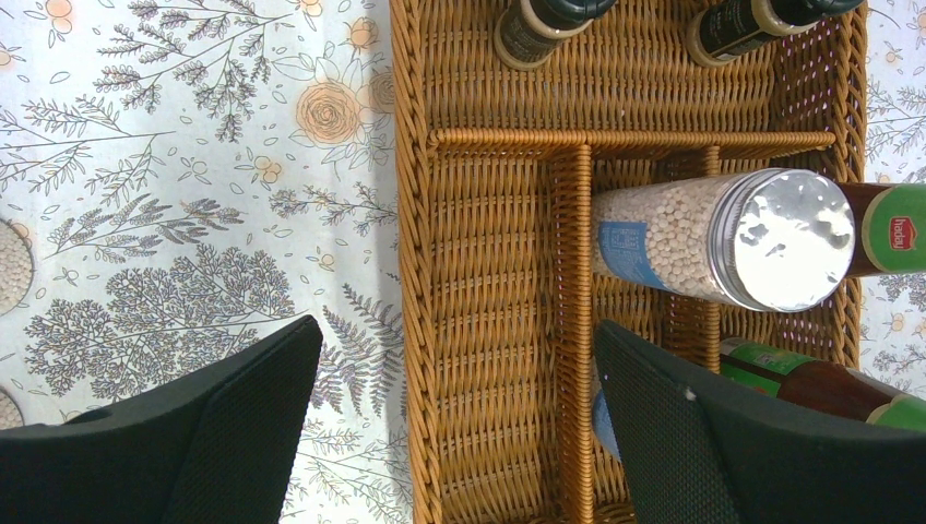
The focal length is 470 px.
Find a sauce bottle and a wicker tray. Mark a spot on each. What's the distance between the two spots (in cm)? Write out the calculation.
Sauce bottle: at (889, 204), depth ≈ 20.1 cm
Wicker tray: at (625, 115), depth ≈ 32.3 cm
Offset across the image ≈ 10.7 cm
Depth offset = 32.3 - 20.1 = 12.2 cm
Total distance = √(offset across the image² + depth offset²) = √(10.7² + 12.2²) = 16.2 cm
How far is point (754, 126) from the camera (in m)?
0.34
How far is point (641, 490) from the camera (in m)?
0.11
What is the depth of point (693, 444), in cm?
8.8
